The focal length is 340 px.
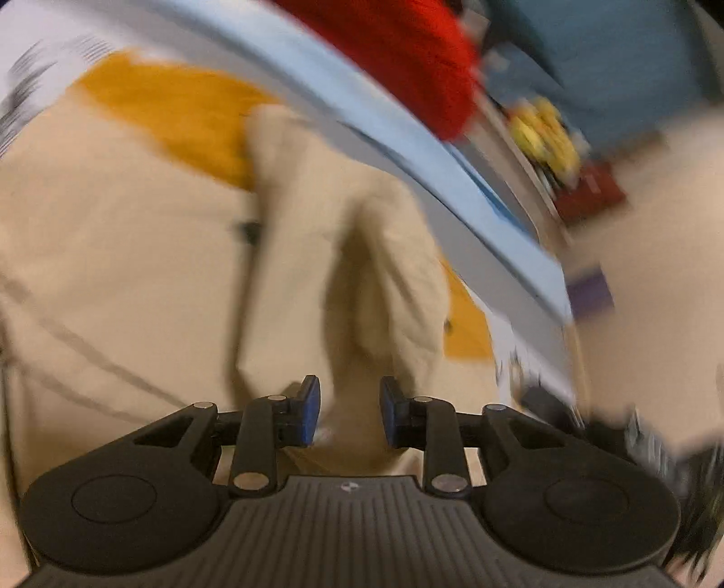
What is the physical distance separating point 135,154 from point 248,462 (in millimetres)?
229

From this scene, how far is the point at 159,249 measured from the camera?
7.15 inches

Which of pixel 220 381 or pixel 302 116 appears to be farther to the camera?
pixel 302 116

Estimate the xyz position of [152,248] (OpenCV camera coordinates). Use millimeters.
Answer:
(-122, -32, 177)

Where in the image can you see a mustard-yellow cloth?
(181, 113)

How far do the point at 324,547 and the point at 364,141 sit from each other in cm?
51.4

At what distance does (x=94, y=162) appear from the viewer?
6.42 inches

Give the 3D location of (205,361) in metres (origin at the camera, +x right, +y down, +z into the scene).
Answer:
(-0.086, 0.036, 0.182)

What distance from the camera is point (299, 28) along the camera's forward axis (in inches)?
15.55

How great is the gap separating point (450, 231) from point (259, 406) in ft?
1.714

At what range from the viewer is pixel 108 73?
16.7 cm

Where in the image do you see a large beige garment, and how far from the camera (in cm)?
[135,271], 16.6 cm

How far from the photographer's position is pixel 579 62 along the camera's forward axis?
112.6 cm

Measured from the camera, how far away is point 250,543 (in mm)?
42

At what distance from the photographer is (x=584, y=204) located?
1.138 meters

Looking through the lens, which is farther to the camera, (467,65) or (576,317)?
(576,317)

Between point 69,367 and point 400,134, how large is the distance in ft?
1.813

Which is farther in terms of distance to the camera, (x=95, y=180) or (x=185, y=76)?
(x=185, y=76)

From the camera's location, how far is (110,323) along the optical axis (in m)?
0.146
